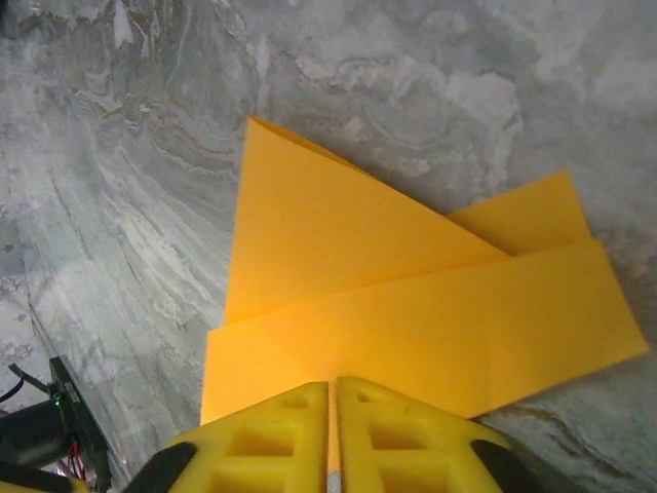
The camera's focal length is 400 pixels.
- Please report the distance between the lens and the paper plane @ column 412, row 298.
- Roughly 7.4 cm from the viewpoint.
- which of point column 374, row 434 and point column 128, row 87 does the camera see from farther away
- I'd go with point column 128, row 87.
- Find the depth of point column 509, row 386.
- 6.4 cm or so.
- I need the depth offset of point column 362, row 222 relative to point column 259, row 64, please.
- About -2.1 cm.
